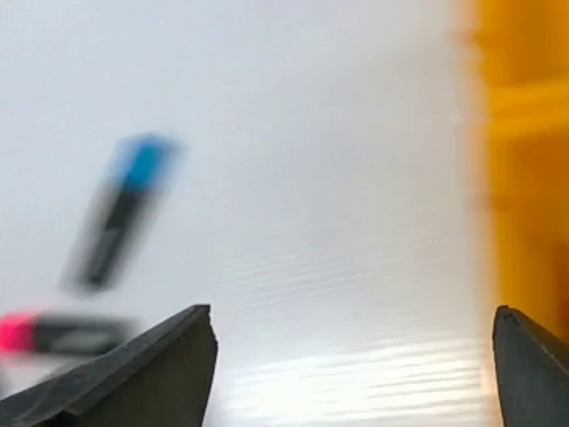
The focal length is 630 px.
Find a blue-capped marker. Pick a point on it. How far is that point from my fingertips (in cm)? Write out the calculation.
Where the fingertips would meet: at (351, 322), depth ≈ 14.9 cm
Blue-capped marker: at (132, 190), depth ≈ 41.4 cm
Ahead = object depth − fingertip depth = 41.4 − 14.9 = 26.5 cm
Right of the fingertips ≈ -15.5 cm
Down from the fingertips ≈ -5.3 cm
Straight-line distance = √(ahead² + right² + down²) = √(26.5² + (-15.5)² + (-5.3)²) = 31.2 cm
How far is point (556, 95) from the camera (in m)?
0.248
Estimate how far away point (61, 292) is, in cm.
42.8
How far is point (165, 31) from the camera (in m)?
0.448
